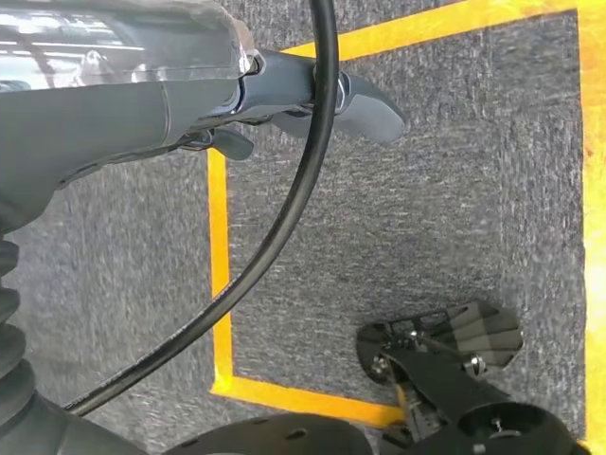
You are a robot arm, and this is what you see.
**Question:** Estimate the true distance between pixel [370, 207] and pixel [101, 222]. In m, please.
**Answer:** About 0.633 metres

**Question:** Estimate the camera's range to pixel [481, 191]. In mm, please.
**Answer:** About 590 millimetres

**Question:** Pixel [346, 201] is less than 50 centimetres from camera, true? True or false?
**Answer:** False

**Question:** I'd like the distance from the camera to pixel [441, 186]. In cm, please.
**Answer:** About 61.6 centimetres

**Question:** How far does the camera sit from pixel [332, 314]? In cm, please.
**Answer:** About 70.3 centimetres

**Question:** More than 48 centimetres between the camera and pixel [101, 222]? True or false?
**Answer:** True

